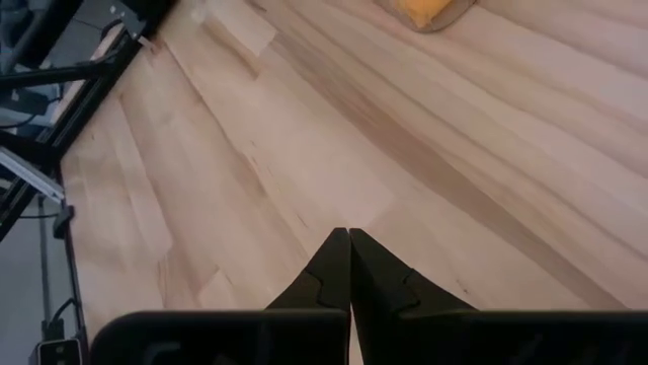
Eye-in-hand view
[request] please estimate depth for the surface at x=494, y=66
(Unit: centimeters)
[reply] 26.2cm
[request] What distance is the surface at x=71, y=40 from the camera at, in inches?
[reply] 35.3in
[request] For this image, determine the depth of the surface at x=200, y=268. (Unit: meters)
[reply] 0.364m
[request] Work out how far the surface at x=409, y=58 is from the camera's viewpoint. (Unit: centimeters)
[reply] 30.5cm
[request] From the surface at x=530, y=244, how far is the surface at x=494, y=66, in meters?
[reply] 0.143m
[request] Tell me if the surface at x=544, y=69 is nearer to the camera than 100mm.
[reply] no
